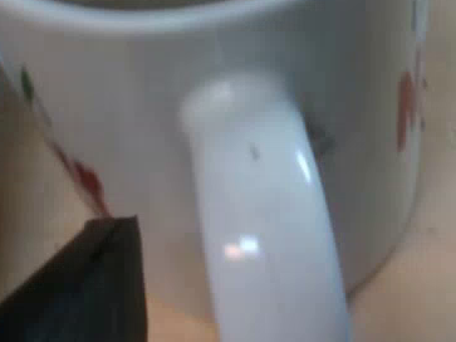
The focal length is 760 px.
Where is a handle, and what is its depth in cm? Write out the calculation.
Location: (270, 247)
Opposite edges: (203, 240), (328, 217)
Size in the image = sqrt((328 - 203)^2 + (240 - 217)^2) = 127 px
Real size ≈ 1.6 cm
Distance = focal length * real size / size in the image = 760 * 1.6 / 127 = 9.6 cm
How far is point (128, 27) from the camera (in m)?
0.101
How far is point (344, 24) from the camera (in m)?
0.111
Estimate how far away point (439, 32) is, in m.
0.228
